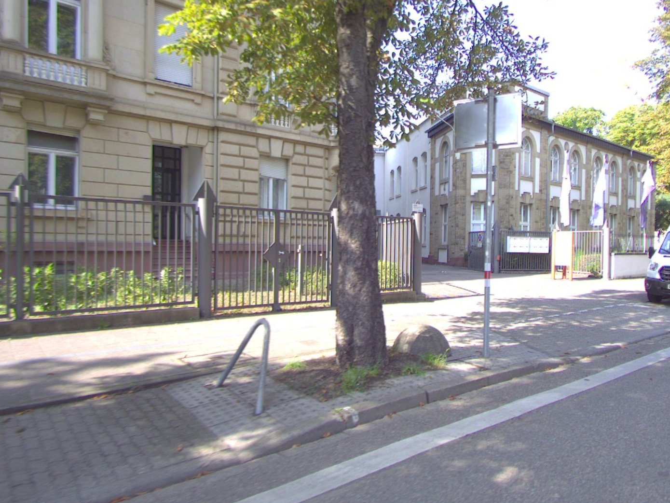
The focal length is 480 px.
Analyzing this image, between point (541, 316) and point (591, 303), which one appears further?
point (591, 303)

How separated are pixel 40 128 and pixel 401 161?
26925 mm

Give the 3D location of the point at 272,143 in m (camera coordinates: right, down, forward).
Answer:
(-2.04, -3.43, 15.80)

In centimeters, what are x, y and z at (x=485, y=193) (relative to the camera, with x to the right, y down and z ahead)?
(789, -290, 2462)

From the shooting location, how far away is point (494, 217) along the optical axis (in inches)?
972

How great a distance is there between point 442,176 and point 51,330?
78.2ft

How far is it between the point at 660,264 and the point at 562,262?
17.1 feet

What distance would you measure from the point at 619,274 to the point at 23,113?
20421mm

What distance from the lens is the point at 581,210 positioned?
29.1 m

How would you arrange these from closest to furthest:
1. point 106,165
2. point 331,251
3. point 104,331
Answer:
point 104,331, point 106,165, point 331,251

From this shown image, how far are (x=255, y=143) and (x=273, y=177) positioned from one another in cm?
159

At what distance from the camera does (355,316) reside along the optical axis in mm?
9069

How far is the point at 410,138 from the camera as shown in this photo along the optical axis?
228 inches

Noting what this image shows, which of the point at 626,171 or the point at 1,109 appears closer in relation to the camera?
the point at 1,109

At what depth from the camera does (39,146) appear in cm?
1238

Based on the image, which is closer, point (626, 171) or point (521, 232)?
point (521, 232)

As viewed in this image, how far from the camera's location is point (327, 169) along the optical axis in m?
17.3

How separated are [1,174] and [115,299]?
239 inches

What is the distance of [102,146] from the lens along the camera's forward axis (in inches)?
513

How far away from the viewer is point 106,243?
512 inches

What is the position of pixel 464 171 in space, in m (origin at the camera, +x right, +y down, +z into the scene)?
(6.86, -4.09, 25.01)

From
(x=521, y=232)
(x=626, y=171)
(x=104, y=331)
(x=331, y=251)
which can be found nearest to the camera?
(x=104, y=331)

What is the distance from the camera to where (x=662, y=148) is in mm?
19436
